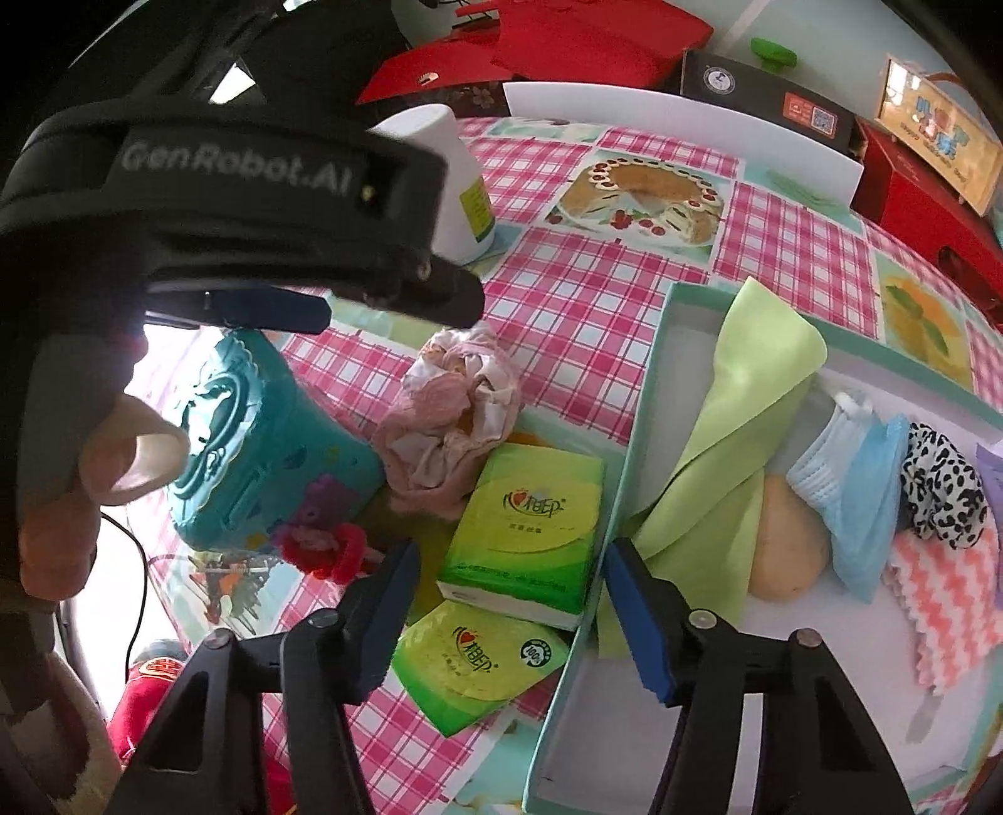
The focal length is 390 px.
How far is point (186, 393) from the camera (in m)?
0.12
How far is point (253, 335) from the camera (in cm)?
12.9
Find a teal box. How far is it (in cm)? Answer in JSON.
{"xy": [269, 462], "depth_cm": 11.1}
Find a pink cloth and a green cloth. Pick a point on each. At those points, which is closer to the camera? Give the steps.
Pink cloth: pixel (433, 451), depth ~ 16.0 cm
Green cloth: pixel (694, 538), depth ~ 12.6 cm
Depths: 12.6 < 16.0
Closer: green cloth
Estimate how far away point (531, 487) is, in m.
0.14
